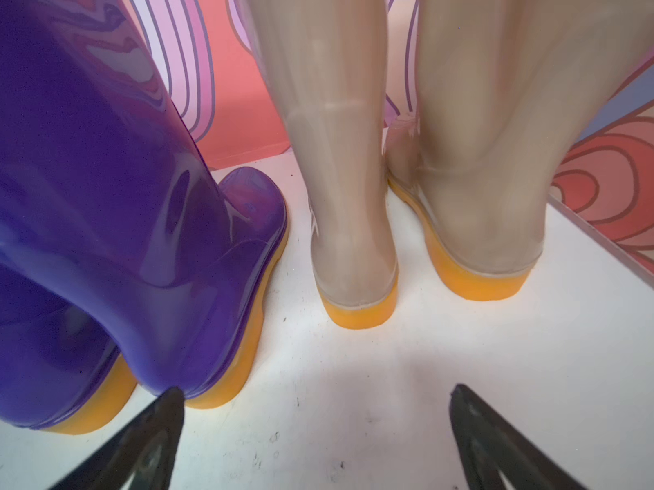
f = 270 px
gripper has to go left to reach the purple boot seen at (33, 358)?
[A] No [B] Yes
[B]
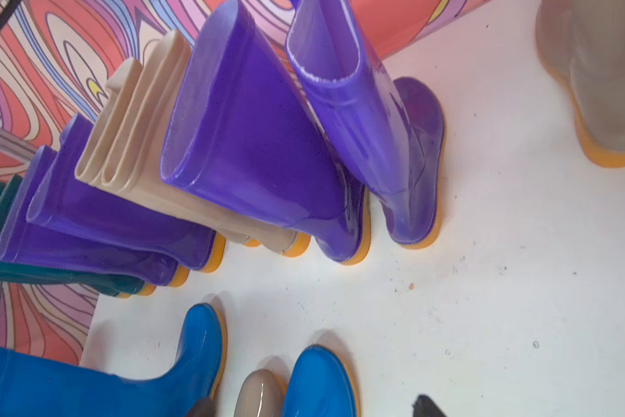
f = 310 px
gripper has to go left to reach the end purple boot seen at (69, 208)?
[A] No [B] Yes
[B]
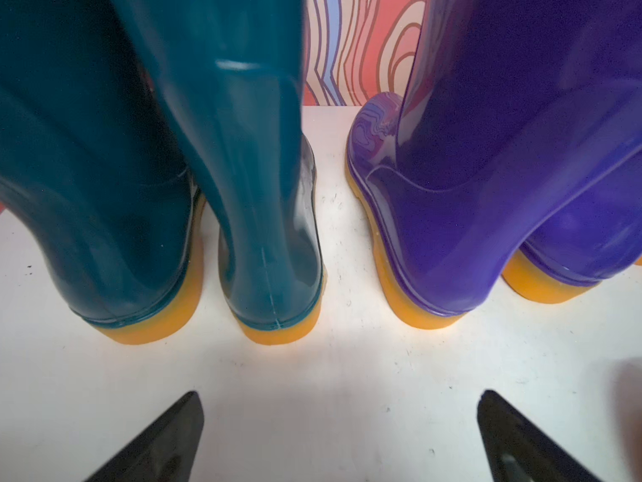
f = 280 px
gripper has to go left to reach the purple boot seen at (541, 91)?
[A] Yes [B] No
[B]
